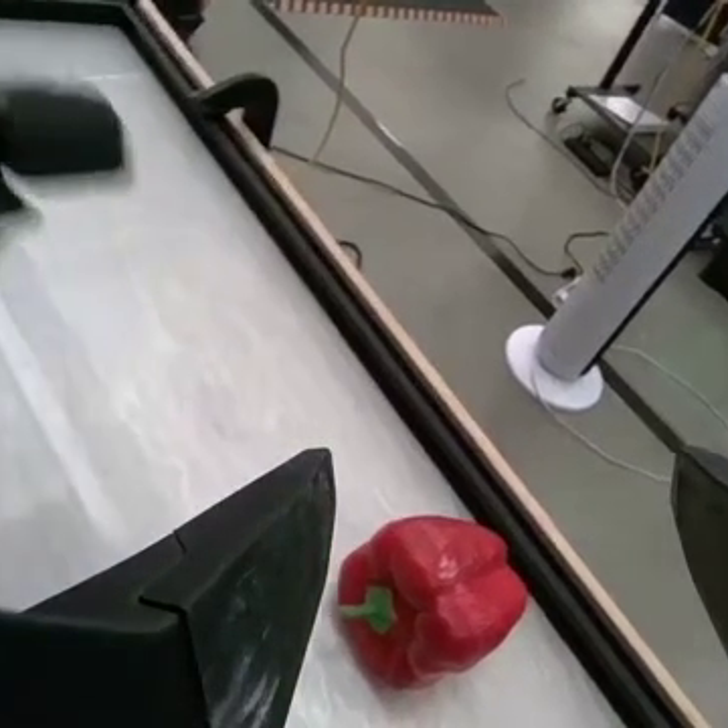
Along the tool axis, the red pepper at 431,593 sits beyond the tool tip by 13.0 centimetres.
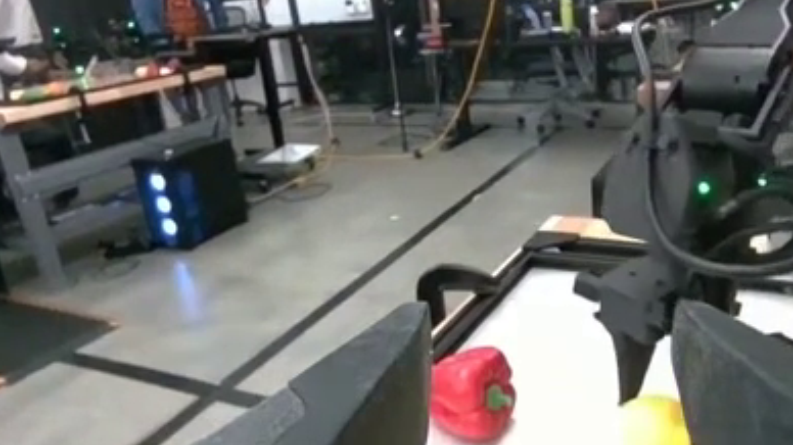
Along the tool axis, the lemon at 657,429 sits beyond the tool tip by 31.2 centimetres.
